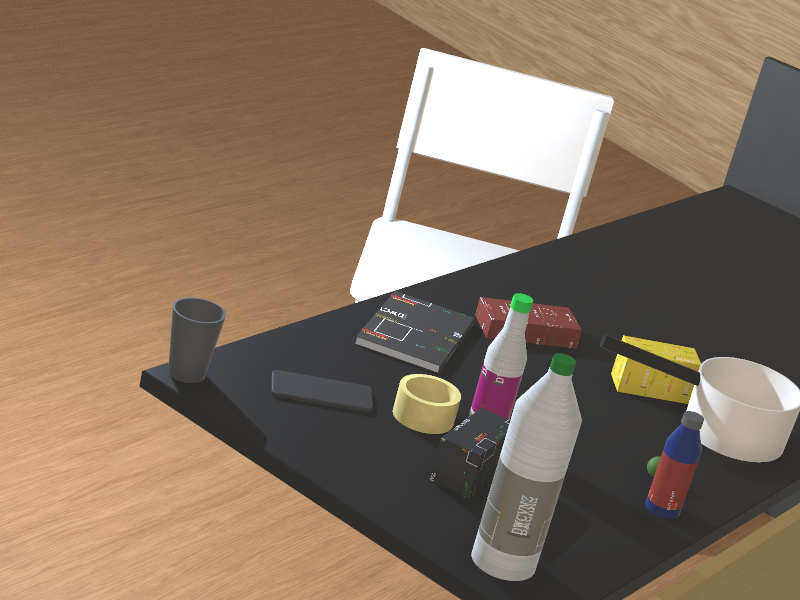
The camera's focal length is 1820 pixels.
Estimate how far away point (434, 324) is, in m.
3.001
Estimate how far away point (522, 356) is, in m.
2.659
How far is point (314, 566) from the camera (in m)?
3.531
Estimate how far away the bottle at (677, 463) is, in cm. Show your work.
Real span ≈ 16.5 cm
Endpoints: (660, 516), (695, 412)
Apparent span = √((695 − 660)² + (516 − 412)²) = 110 px
Depth = focal length × real span ÷ apparent span = 1820 × 16.5 ÷ 110 = 273.0 cm
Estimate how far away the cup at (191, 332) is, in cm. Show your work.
Real span ≈ 12.5 cm
Endpoints: (176, 379), (203, 299)
Apparent span = √((203 − 176)² + (379 − 299)²) = 84 px
Depth = focal length × real span ÷ apparent span = 1820 × 12.5 ÷ 84 = 270.8 cm
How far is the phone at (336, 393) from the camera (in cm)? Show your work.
Real span ≈ 15.2 cm
Endpoints: (272, 382), (372, 400)
Apparent span = √((372 − 272)² + (400 − 382)²) = 102 px
Depth = focal length × real span ÷ apparent span = 1820 × 15.2 ÷ 102 = 271.2 cm
